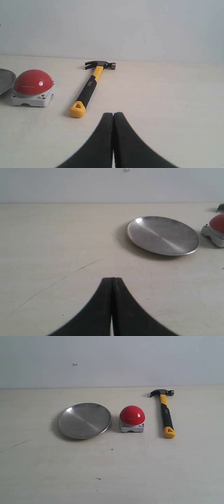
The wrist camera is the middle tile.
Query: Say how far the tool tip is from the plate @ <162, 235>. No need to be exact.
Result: About 0.41 m
